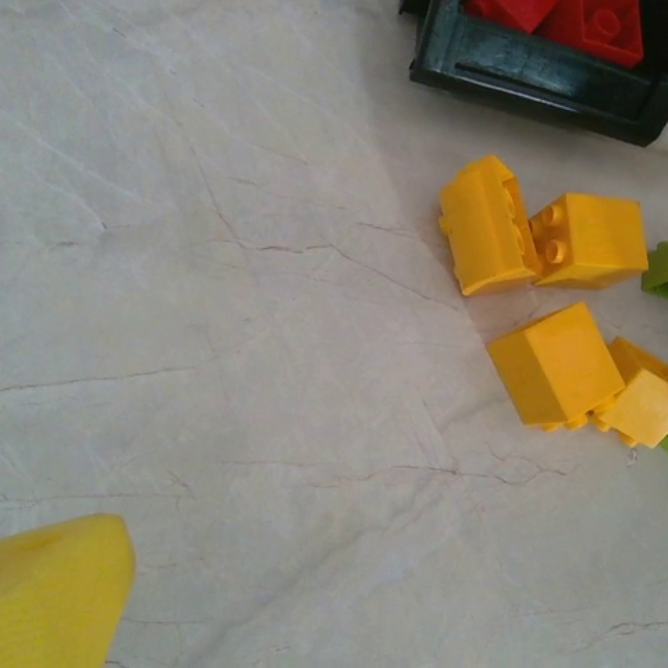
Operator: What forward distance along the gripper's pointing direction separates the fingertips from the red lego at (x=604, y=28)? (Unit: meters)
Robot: 0.210 meters
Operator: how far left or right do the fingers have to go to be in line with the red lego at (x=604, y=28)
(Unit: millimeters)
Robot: Right: 92 millimeters
